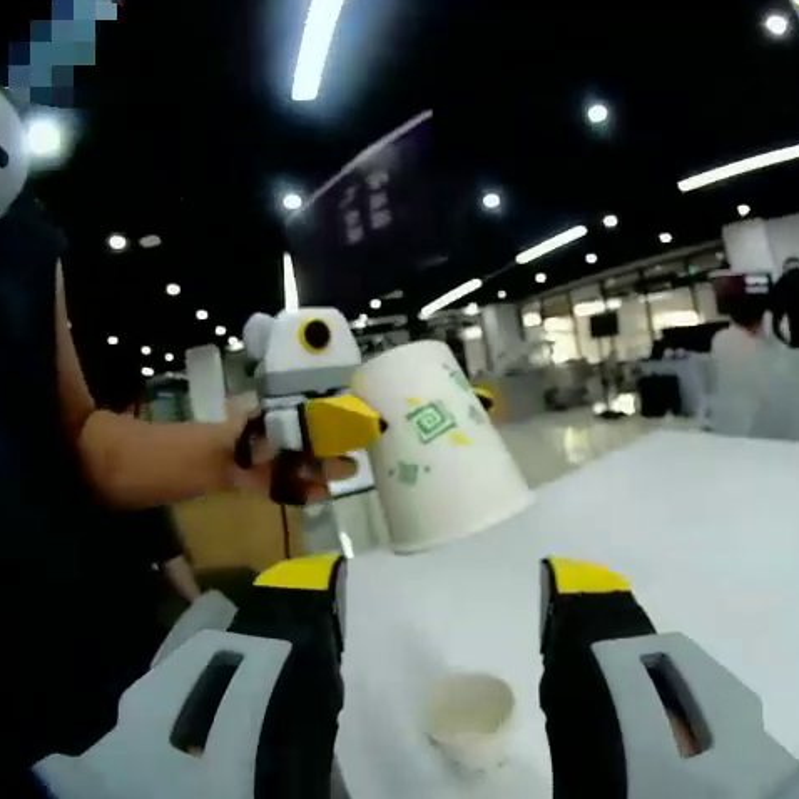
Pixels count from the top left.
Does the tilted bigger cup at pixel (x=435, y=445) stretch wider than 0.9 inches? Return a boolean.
True
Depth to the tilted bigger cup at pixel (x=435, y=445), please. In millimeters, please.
136 millimeters.
